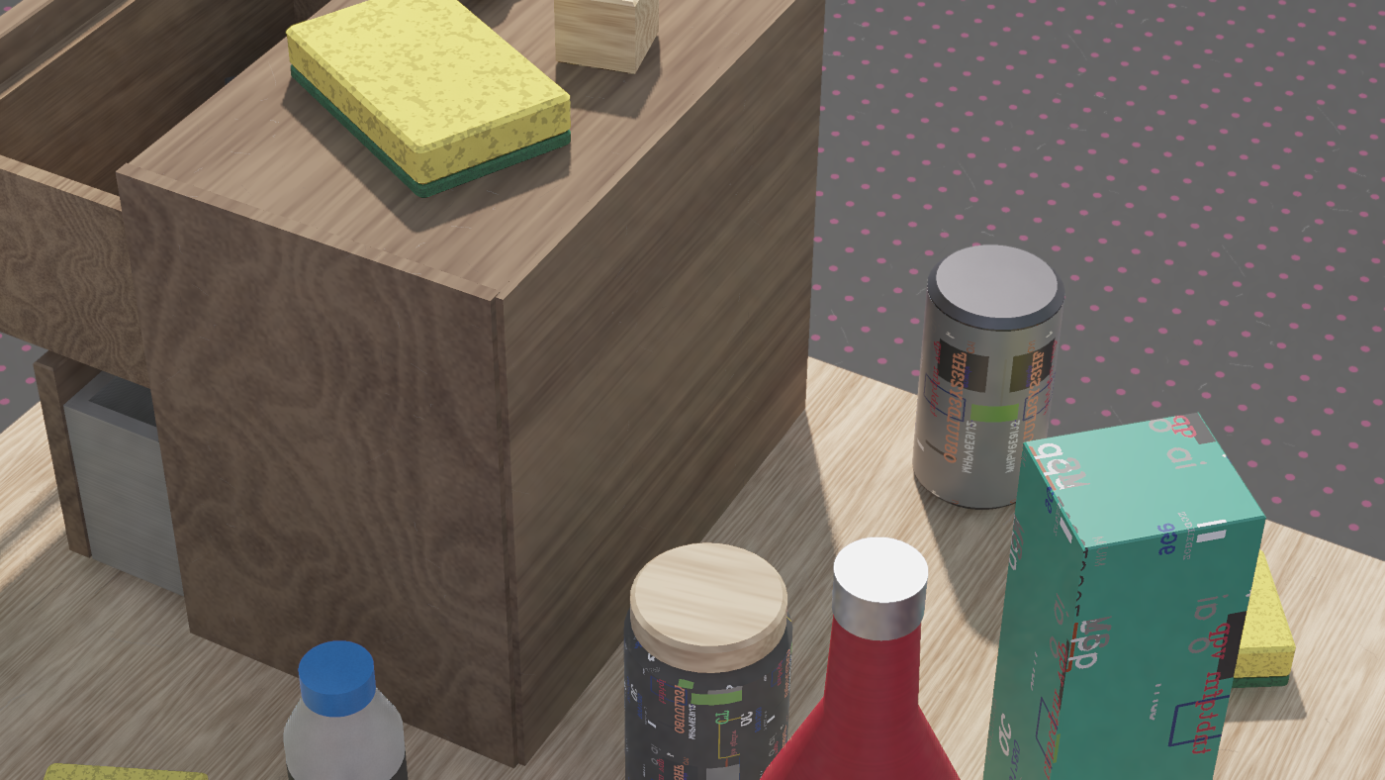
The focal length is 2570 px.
Question: Has the bottle seen at 342,720 got more than 17in of space between it and the camera?
a. Yes
b. No
Answer: a

Question: How far are the bottle seen at 342,720 and pixel 540,650 from each other?
a. 15in
b. 5in
c. 9in
Answer: b

Question: How much distance separates the camera from the can seen at 984,372?
a. 27in
b. 48in
Answer: b

Question: What's the camera depth reading for pixel 540,650?
a. 95in
b. 65in
c. 44in
Answer: c

Question: I need to know which is nearer the camera, pixel 1152,121 or pixel 182,187.
a. pixel 182,187
b. pixel 1152,121
Answer: a

